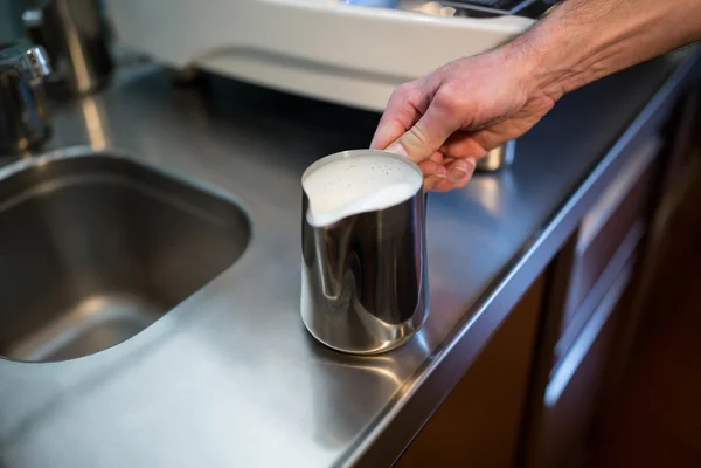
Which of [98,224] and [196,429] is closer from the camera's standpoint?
[196,429]

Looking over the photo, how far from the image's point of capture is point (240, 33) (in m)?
0.71

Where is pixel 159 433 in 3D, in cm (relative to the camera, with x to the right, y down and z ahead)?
(-13, 13, 41)

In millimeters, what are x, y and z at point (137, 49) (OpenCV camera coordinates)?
(-284, -245, 828)

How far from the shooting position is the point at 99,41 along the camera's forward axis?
87 cm

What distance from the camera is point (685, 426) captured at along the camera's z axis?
126 cm

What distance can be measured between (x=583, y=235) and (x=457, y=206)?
0.16 meters

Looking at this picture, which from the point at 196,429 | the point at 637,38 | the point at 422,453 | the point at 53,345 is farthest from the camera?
the point at 53,345

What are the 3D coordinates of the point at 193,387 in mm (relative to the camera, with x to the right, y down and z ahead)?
(-112, 109, 441)

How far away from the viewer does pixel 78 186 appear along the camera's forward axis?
2.49 ft

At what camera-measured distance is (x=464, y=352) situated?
0.48 m

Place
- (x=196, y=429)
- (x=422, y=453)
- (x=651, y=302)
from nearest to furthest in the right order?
(x=196, y=429), (x=422, y=453), (x=651, y=302)

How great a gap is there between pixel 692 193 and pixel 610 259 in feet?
3.13

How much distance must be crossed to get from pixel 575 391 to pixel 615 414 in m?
0.45

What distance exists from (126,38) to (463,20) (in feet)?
1.56

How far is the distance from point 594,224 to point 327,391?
41cm

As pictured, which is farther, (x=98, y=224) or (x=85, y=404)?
(x=98, y=224)

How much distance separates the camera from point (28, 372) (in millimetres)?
459

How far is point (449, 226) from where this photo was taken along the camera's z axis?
0.59m

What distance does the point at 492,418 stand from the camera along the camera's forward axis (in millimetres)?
673

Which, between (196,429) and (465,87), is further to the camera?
(465,87)

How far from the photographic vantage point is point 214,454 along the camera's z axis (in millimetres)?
394

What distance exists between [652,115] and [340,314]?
56 centimetres
